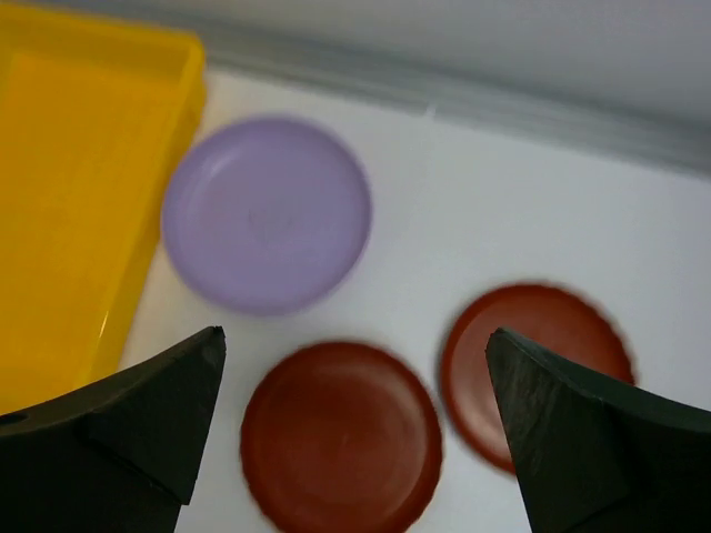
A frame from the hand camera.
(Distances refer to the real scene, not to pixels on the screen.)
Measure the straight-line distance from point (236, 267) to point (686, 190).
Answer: 479 mm
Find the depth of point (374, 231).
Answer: 443 mm
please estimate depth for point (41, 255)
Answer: 427 mm
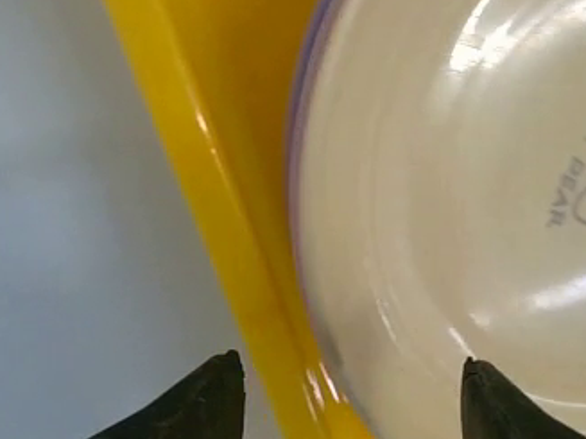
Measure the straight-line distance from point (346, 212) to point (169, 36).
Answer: 53 mm
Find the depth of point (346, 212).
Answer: 163 mm
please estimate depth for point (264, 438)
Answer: 246 mm
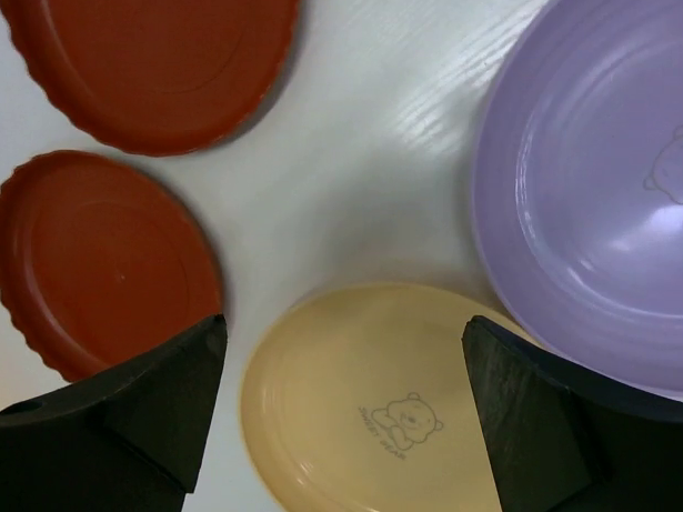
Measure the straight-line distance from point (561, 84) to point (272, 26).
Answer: 142 mm
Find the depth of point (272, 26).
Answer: 220 mm
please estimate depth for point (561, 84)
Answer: 192 mm
